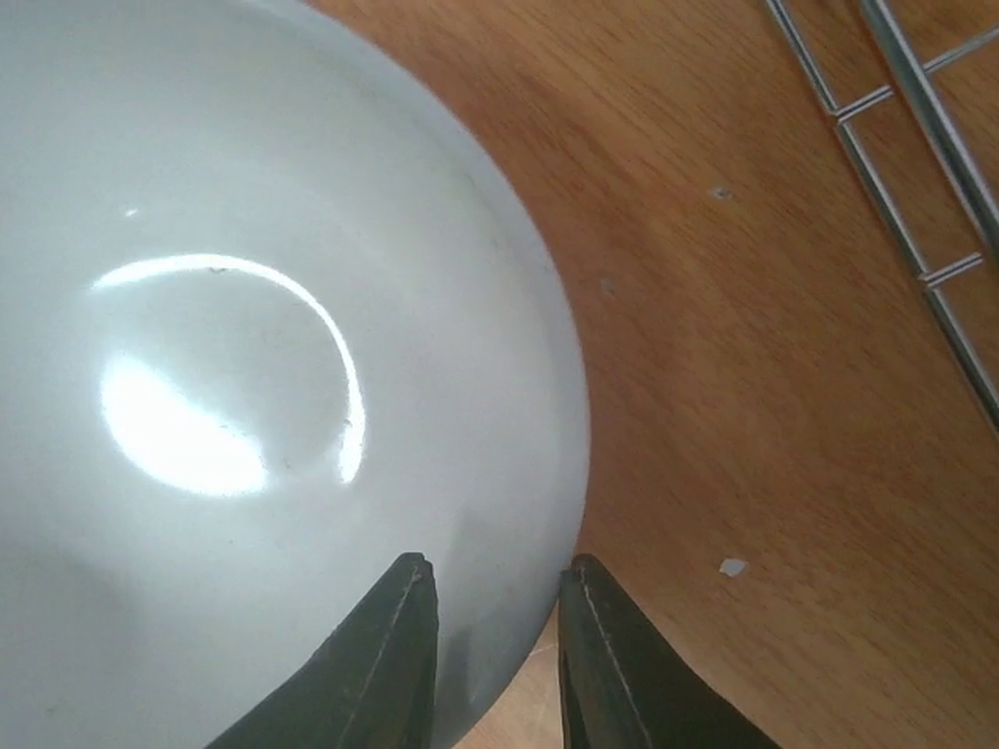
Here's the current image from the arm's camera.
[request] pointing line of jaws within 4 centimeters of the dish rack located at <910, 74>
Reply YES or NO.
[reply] NO
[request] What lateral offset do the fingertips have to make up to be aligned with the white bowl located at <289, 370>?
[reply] 4 centimeters to the left
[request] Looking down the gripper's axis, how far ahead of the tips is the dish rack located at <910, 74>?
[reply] 6 centimeters
